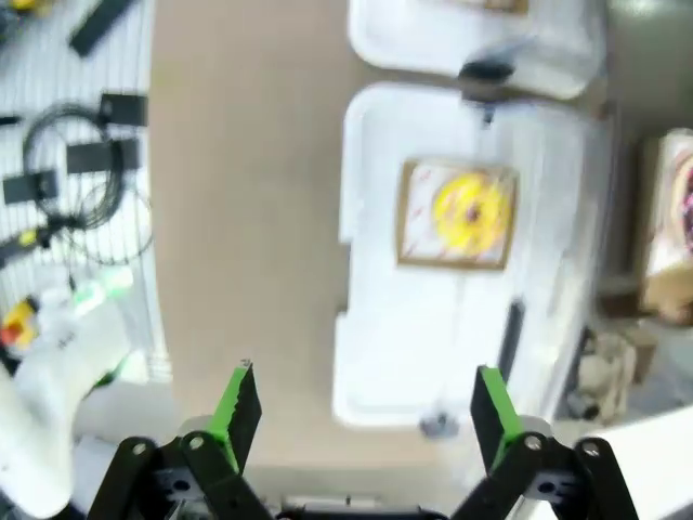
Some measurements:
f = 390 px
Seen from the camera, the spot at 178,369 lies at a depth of 0.525 metres.
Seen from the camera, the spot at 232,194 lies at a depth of 0.450 metres.
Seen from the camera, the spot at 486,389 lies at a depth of 0.121 metres.
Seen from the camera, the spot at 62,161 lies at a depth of 0.545 metres.
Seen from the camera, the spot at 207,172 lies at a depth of 0.439 metres.
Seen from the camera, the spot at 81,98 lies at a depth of 0.516 metres.
